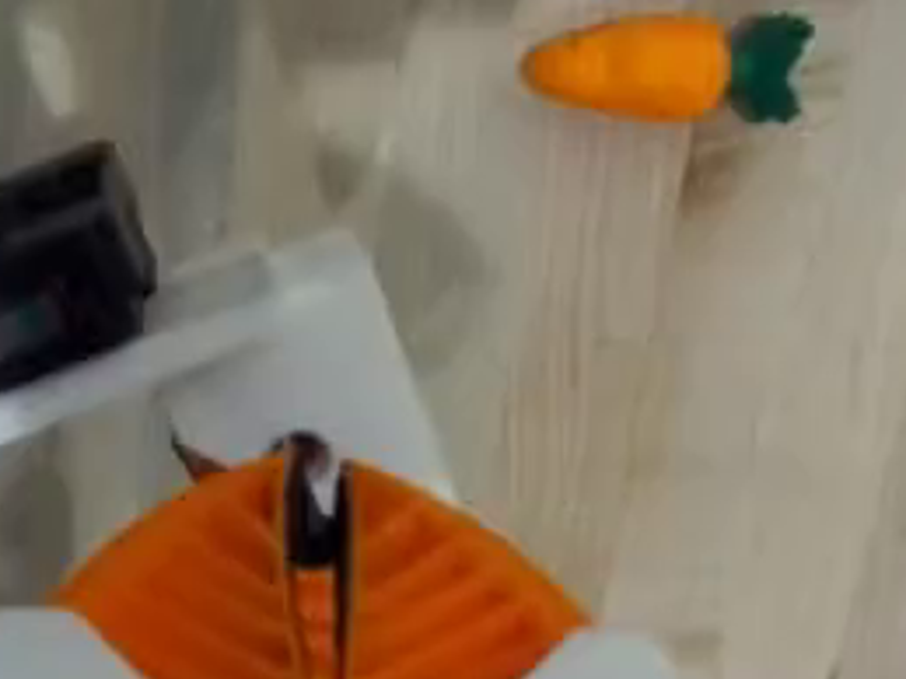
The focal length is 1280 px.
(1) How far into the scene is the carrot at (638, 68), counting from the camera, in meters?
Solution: Somewhere near 0.351 m.
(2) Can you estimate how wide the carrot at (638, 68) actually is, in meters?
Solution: Roughly 0.028 m.
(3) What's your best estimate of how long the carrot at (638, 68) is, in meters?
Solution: About 0.073 m.
